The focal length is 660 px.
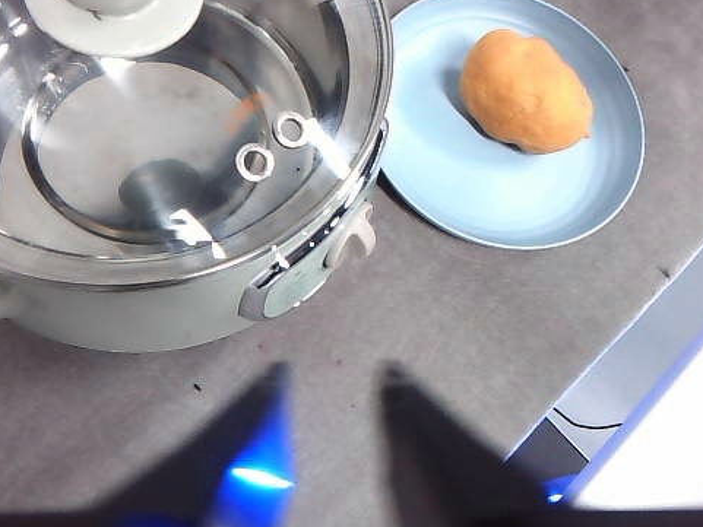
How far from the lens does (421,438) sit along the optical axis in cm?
9.7

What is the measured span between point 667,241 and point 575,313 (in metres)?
0.090

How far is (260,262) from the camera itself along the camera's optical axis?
0.939ft

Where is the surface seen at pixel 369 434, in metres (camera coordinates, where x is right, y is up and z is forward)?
(0.010, -0.100, 0.393)

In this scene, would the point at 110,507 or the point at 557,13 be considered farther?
the point at 557,13

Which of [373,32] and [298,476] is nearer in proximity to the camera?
[373,32]

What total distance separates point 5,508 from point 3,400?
5.7 cm

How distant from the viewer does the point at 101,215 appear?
356mm

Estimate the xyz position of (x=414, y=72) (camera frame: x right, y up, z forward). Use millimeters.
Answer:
(44, 135, 468)

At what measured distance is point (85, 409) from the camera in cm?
37.2

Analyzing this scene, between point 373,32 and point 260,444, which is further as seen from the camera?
point 373,32

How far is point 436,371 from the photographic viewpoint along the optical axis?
41.1cm

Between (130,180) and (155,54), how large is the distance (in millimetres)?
117

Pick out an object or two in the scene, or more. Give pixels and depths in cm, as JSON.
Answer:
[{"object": "lid", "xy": [119, 89], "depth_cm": 38.4}]

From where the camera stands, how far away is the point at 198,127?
367 millimetres

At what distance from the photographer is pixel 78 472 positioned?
36.1 centimetres

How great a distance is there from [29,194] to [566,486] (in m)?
0.413

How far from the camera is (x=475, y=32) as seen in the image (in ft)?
1.590
